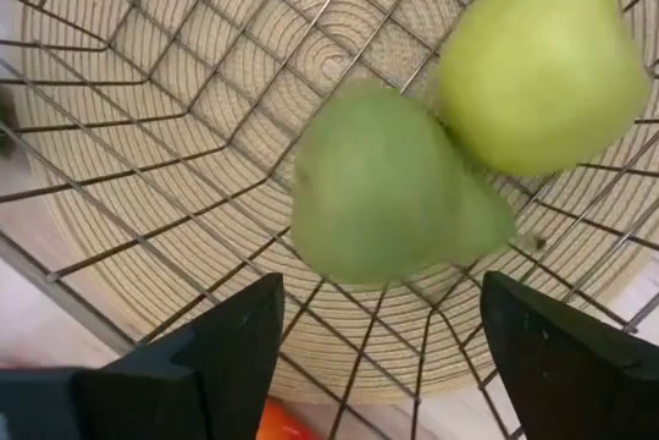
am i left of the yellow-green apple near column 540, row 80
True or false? true
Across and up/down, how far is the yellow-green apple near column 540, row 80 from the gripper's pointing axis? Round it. The gripper should go 5 cm to the right and 5 cm up.
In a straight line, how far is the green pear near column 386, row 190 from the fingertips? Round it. 3 cm from the fingertips.
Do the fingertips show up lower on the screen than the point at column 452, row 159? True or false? True.
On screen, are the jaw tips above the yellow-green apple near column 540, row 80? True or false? False.
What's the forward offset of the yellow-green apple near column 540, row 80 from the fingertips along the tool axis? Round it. The yellow-green apple near column 540, row 80: 3 cm.
